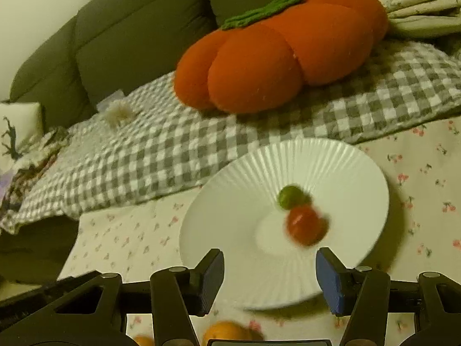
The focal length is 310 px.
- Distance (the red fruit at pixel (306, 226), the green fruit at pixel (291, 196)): 2in
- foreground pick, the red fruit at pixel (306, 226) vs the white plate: The red fruit
